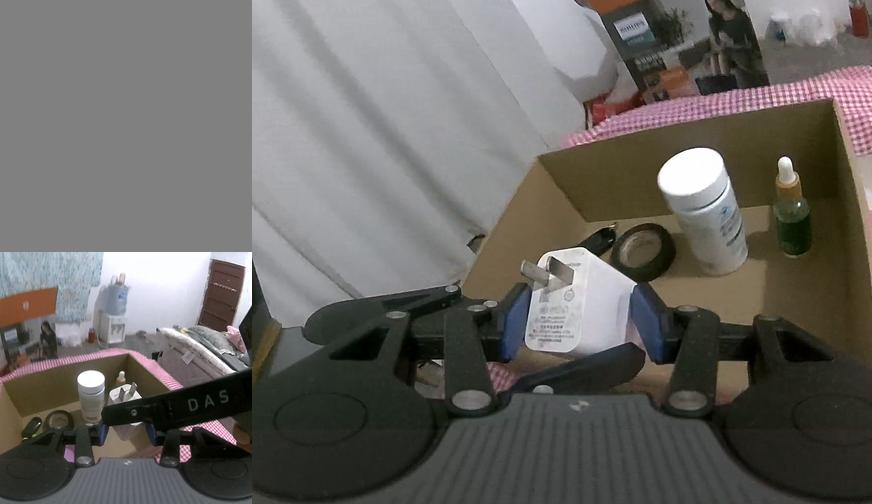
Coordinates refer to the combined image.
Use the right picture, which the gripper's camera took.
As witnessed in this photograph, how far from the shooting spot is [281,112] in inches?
31.71

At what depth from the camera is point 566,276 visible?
0.433 feet

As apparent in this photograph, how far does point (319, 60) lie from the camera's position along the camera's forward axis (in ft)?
2.814

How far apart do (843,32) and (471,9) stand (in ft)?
5.287

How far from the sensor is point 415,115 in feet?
3.748

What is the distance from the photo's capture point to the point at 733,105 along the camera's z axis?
40.6 cm

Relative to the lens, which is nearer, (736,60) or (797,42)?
(736,60)

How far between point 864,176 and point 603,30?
5.636 feet

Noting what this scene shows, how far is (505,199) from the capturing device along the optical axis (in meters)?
1.464

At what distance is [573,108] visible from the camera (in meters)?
1.452

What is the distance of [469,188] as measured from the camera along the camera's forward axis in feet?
4.421

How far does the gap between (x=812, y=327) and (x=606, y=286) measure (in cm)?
20.0

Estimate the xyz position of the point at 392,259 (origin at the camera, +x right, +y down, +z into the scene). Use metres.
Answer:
(-0.569, 0.036, 1.141)

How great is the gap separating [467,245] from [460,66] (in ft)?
2.300

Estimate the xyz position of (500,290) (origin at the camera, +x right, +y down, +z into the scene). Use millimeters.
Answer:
(-59, 37, 349)

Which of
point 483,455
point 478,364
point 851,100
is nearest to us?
point 483,455

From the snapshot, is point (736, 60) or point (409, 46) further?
point (409, 46)
